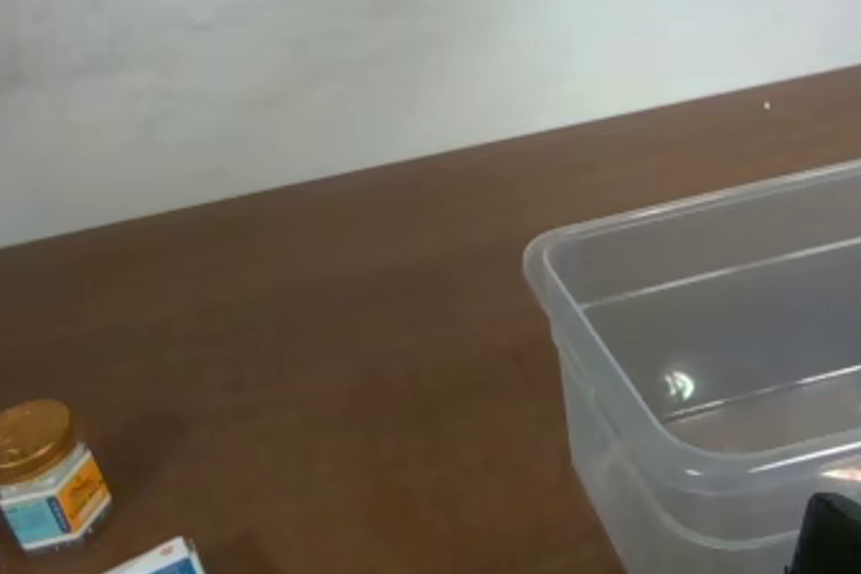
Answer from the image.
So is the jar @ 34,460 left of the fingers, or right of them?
Left.

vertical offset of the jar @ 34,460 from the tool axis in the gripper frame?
0.138 m down.

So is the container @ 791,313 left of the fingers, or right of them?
Right.

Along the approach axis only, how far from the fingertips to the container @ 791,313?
Approximately 0.219 m.

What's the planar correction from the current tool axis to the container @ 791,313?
0.158 m to the right, 0.098 m down.

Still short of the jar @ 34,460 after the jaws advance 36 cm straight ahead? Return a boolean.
False

